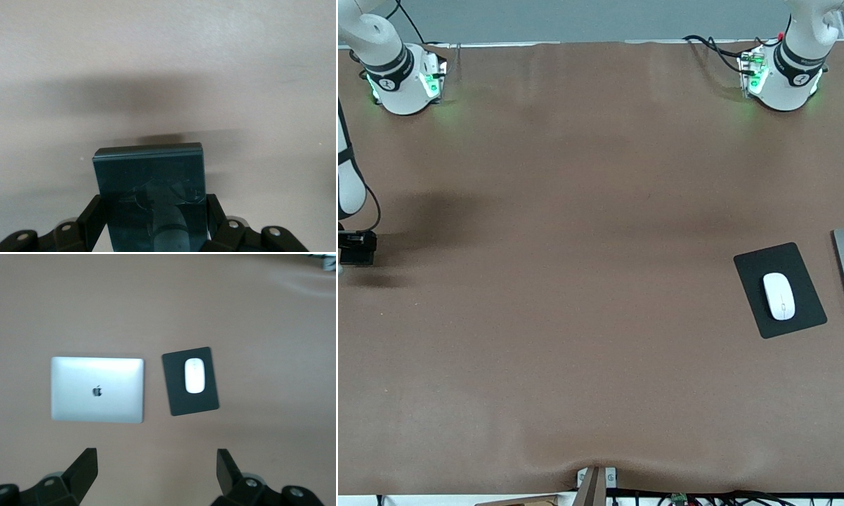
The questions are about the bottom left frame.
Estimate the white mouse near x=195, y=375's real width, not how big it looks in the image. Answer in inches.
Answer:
2.5
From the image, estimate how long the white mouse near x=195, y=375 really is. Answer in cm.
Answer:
11.4
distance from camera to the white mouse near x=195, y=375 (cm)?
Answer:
65.7
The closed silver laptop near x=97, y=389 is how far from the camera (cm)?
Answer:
66.8
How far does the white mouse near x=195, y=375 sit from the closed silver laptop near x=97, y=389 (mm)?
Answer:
325
